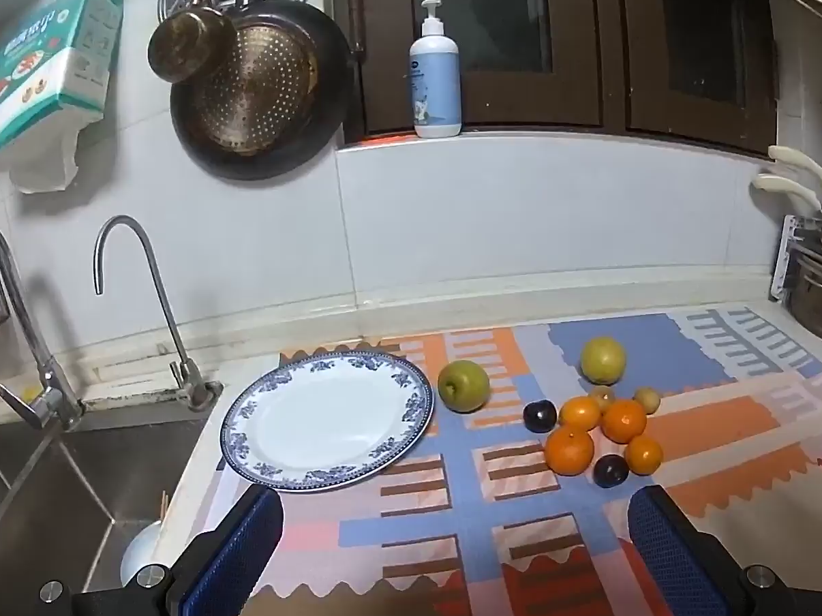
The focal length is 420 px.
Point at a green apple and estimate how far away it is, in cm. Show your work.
Pixel: (461, 381)
Endpoints: (459, 360), (468, 412)
Span in the image = √((468 − 459)² + (412 − 360)²) = 53 px
Real span ≈ 4.9 cm
Distance = focal length × real span ÷ span in the image = 420 × 4.9 ÷ 53 = 38.8 cm
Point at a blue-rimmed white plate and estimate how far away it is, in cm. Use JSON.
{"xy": [325, 421], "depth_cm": 39.7}
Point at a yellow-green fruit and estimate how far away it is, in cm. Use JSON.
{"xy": [602, 356], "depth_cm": 40.7}
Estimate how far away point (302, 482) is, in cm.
31.6
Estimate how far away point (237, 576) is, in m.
0.08
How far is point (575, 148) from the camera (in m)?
0.46
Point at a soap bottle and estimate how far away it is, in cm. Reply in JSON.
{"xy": [435, 54], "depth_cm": 38.5}
